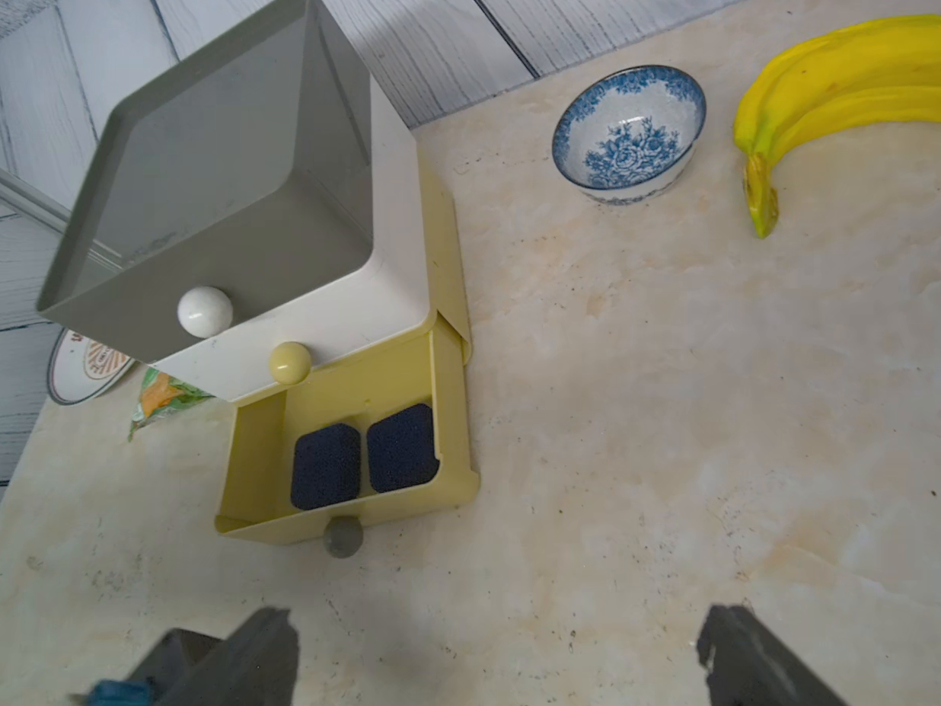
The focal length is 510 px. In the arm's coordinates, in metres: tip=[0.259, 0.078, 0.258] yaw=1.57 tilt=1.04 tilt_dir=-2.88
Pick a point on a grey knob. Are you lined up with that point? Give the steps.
Grey knob: pixel (343, 530)
Where the gripper would land, going straight down: (677, 632)
Error right in the image: about -0.215 m
Error up in the image: about 0.057 m
Image right, in the arm's axes = (cos(yaw), sin(yaw)) = (cos(1.57), sin(1.57)) = (0.001, 1.000)
Image up, in the arm's axes = (-sin(yaw), cos(yaw)) = (-1.000, 0.001)
Move = error right * image right + error up * image up = -0.215 * (0.001, 1.000) + 0.057 * (-1.000, 0.001) = (-0.057, -0.215) m
Goal = tip + move = (0.259, 0.078) + (-0.057, -0.215) = (0.202, -0.137) m
Length of the move = sqrt((-0.057)^2 + (-0.215)^2) = 0.222 m
Lined up (within 0.02 m)? 0.222 >= 0.02, so no
